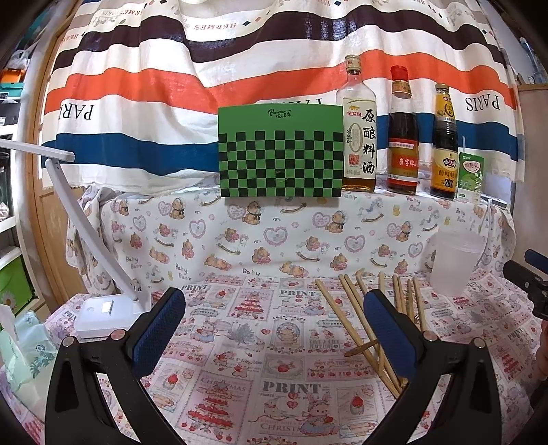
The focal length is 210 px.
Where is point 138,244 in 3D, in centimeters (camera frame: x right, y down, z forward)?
(-26.6, 3.2, 35.6)

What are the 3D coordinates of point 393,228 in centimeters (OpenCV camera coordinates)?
(20.3, 0.0, 31.3)

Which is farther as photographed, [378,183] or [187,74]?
[378,183]

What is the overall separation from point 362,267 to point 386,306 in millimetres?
280

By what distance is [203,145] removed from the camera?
33.6 centimetres

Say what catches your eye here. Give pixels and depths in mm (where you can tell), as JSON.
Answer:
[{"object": "green checkered box", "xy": [281, 152], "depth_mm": 267}, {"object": "white desk lamp", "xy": [103, 308], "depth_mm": 212}, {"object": "upright translucent plastic cup", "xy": [454, 262]}]

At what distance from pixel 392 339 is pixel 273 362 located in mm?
152

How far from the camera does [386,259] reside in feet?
1.096

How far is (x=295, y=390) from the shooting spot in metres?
0.149

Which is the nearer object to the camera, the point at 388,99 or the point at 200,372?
the point at 200,372

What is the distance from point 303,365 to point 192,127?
1.251ft

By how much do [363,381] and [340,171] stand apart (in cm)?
25.7

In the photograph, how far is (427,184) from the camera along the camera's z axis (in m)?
0.339

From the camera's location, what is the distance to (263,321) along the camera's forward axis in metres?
0.247

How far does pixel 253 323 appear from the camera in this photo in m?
0.243

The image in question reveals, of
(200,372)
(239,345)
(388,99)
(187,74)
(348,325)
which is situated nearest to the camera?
(200,372)

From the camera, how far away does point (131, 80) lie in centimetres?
25.5

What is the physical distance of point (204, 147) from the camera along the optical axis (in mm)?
338
